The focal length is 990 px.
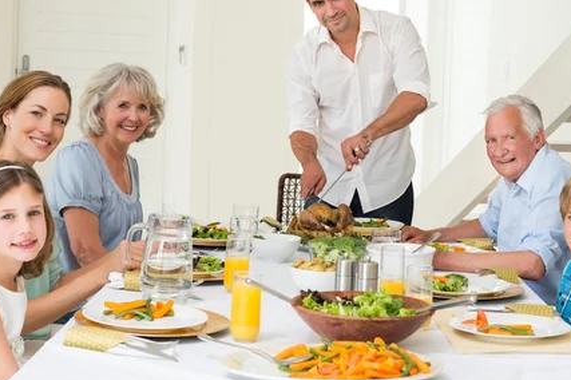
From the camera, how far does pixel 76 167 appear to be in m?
2.88

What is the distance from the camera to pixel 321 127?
3.93 meters

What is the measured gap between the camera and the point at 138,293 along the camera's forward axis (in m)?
2.18

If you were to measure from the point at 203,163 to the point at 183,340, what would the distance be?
503 centimetres

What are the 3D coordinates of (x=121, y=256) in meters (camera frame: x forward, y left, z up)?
(2.28, 0.38, -0.15)

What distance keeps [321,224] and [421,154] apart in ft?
16.8

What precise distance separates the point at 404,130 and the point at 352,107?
224 mm

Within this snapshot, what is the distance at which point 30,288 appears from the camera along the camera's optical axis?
2393 mm

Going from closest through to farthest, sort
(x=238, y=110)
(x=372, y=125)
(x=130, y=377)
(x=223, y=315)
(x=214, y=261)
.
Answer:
(x=130, y=377) → (x=223, y=315) → (x=214, y=261) → (x=372, y=125) → (x=238, y=110)

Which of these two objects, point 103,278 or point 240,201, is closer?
point 103,278

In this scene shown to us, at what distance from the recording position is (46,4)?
22.5 ft

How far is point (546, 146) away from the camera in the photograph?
9.91 feet

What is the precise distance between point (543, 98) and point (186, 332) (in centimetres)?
316

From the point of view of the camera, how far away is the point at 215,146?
6.77 metres

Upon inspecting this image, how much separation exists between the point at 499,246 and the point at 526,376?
165cm

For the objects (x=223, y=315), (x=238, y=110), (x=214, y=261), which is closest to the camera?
(x=223, y=315)

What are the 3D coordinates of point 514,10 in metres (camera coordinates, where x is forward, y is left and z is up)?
(6.67, -1.57, 1.23)

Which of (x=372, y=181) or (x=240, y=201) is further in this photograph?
(x=240, y=201)

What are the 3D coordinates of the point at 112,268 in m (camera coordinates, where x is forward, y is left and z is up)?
(2.28, 0.39, -0.18)

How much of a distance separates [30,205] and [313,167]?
4.65ft

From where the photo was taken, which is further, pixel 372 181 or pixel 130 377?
pixel 372 181

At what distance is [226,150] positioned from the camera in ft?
22.3

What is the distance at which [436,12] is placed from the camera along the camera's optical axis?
7.66 m
